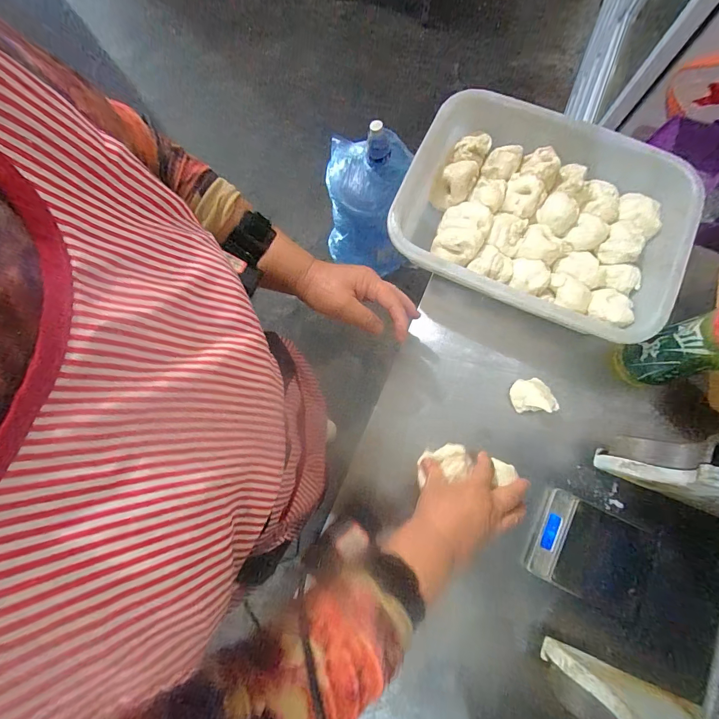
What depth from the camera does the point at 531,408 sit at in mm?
472

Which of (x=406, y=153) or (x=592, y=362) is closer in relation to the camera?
(x=592, y=362)

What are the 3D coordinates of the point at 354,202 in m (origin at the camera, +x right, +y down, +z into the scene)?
(-0.014, -0.445, 1.037)

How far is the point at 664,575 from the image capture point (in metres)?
0.415

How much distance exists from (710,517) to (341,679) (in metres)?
0.441

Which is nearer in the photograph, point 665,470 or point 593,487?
point 665,470

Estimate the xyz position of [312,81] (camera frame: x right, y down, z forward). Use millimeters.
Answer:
(-122, -717, 945)

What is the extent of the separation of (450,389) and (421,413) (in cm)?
5.1

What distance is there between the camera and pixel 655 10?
3.785 feet

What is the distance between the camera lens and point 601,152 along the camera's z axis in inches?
19.24

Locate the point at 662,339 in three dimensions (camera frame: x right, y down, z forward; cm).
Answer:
(35.3, -2.3, 42.6)

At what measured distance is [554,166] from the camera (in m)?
0.490

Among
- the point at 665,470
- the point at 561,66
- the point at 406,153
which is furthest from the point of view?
the point at 561,66

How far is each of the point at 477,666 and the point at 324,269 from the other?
0.489 m

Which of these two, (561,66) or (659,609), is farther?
(561,66)

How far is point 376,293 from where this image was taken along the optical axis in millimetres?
394

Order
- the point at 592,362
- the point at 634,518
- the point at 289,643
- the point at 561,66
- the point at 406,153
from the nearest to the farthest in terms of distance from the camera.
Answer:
1. the point at 289,643
2. the point at 634,518
3. the point at 592,362
4. the point at 406,153
5. the point at 561,66

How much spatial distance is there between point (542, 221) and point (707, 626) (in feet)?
1.610

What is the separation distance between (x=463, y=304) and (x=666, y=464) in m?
0.299

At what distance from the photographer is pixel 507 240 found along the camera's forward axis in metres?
0.487

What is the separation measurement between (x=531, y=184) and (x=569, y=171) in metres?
0.062

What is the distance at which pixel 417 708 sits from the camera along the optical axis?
41.9cm

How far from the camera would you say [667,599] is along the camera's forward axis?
15.95 inches
